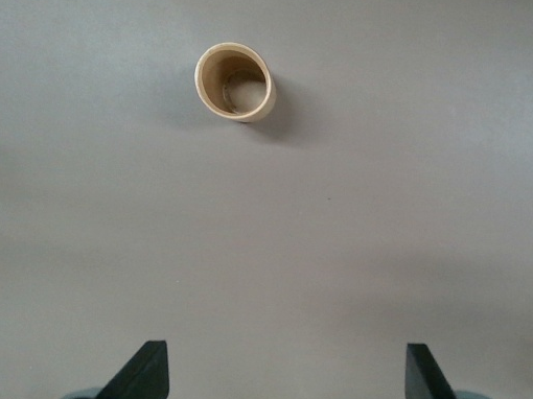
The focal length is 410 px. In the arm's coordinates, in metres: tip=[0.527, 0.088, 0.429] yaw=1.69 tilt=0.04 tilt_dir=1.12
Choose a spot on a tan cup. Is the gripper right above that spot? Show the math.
Tan cup: pixel (233, 78)
Spot straight below the gripper: (297, 205)
Gap right in the image ≈ -0.081 m
Gap up in the image ≈ 0.174 m
Image right, in the arm's axes = (cos(yaw), sin(yaw)) = (cos(1.69), sin(1.69)) = (-0.119, 0.993)
Image up, in the arm's axes = (-sin(yaw), cos(yaw)) = (-0.993, -0.119)
Move = gap right · image right + gap up · image up = -0.081 · (-0.119, 0.993) + 0.174 · (-0.993, -0.119) = (-0.163, -0.101) m
New position = tip + move = (0.527, 0.088) + (-0.163, -0.101) = (0.364, -0.013) m
Distance to move = √((-0.163)² + (-0.101)²) = 0.192 m
Lined up (within 0.02 m)? 0.192 ≥ 0.02, so no
